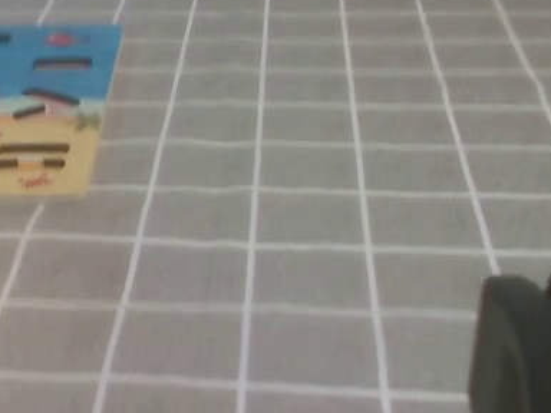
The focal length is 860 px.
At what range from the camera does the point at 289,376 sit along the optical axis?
30.2 centimetres

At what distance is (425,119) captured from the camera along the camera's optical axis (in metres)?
0.44

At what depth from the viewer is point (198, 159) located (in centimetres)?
41.0

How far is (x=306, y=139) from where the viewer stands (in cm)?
42.4

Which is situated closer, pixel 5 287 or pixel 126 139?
pixel 5 287

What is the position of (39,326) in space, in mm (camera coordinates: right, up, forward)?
(-88, -45, 319)

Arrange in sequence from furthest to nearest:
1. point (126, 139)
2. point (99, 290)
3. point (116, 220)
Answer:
point (126, 139)
point (116, 220)
point (99, 290)

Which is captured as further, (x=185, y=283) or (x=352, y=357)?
(x=185, y=283)

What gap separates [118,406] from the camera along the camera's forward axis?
290 millimetres

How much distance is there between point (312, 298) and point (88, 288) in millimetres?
87

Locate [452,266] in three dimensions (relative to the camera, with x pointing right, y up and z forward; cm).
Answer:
(6.9, -2.3, 35.0)

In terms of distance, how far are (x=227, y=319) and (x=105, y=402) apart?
0.185 ft

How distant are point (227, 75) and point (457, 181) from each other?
0.15 m

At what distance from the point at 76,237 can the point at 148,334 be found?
0.07 metres

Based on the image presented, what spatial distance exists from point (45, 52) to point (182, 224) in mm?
184

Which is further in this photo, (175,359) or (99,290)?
(99,290)

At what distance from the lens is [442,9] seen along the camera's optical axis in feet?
1.79

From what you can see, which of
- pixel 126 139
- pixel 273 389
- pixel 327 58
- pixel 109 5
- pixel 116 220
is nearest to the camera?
pixel 273 389

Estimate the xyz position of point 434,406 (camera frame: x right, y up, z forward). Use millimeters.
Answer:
(51, -65, 293)

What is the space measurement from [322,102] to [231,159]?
70 millimetres

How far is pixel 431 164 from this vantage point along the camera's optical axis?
0.41 m

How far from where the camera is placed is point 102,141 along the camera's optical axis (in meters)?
0.42

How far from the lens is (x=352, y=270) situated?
347 millimetres
